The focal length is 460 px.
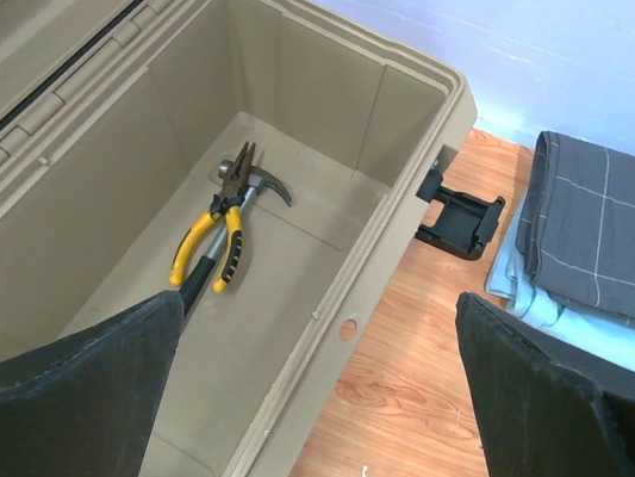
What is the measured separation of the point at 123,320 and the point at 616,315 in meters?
0.46

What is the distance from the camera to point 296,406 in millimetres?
250

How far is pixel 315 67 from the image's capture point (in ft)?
1.33

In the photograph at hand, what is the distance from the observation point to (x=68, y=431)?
90mm

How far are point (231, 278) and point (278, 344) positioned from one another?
74 millimetres

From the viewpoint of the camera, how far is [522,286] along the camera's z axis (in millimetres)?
437

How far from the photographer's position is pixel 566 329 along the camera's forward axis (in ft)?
1.40

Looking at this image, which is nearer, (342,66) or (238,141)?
(342,66)

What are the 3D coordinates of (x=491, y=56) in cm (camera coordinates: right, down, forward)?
(19.0, -19.8, 49.7)

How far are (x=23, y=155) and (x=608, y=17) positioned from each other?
49.3cm

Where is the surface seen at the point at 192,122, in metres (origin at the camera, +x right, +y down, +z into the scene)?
(-0.117, -0.109, 0.440)

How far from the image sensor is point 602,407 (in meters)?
0.07

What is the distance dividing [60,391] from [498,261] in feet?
1.48

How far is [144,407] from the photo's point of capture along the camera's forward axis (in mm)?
124

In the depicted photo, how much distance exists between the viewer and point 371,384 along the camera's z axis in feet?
1.39

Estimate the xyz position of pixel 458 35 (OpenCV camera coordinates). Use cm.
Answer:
(15.0, -21.7, 48.9)

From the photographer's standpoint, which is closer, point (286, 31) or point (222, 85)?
point (286, 31)

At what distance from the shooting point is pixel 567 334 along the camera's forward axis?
42.5 centimetres

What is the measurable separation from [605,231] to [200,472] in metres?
0.44

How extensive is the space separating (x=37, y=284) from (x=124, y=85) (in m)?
0.16

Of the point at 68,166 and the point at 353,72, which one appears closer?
the point at 68,166

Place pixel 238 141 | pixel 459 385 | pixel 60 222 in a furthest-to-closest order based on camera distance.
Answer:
pixel 238 141, pixel 459 385, pixel 60 222

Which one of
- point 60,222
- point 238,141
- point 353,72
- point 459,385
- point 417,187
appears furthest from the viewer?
point 238,141
